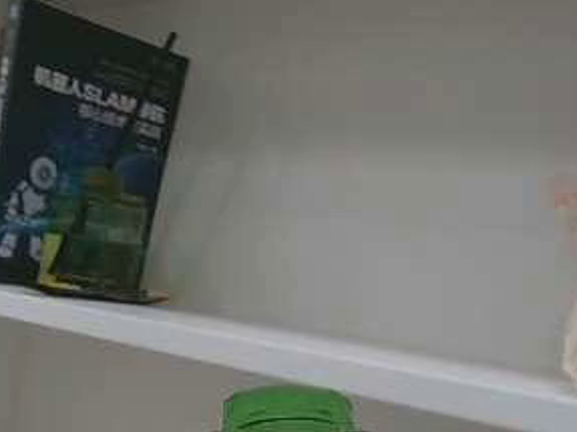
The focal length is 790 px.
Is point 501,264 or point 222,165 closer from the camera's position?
point 501,264

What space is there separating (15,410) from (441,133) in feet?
1.946

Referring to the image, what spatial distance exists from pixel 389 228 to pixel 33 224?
1.066 ft

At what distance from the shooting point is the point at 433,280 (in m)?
0.648

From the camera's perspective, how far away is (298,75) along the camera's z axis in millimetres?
756

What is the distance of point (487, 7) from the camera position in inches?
26.00

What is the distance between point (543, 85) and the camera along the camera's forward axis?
624mm

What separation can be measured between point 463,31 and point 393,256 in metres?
0.194

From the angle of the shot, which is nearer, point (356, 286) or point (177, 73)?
point (356, 286)

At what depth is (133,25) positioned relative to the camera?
891mm

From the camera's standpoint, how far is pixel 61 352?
883 mm

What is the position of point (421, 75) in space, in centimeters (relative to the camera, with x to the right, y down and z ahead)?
(11.2, -11.8, 68.4)

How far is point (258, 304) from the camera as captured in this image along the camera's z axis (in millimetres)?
742

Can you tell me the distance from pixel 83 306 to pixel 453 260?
29.4 centimetres

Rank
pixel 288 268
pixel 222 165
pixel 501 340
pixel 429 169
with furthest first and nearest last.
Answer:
pixel 222 165, pixel 288 268, pixel 429 169, pixel 501 340

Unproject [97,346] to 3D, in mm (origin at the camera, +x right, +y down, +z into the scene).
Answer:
(-210, 144, 852)

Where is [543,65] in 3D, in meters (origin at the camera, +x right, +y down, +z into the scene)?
(0.196, -0.115, 0.626)

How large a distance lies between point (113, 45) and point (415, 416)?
448mm

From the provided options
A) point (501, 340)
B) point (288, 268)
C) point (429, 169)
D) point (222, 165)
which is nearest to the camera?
point (501, 340)

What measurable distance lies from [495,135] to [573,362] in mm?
301

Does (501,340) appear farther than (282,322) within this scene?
No

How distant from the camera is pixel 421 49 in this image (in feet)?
2.257

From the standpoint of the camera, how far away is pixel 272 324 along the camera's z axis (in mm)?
729
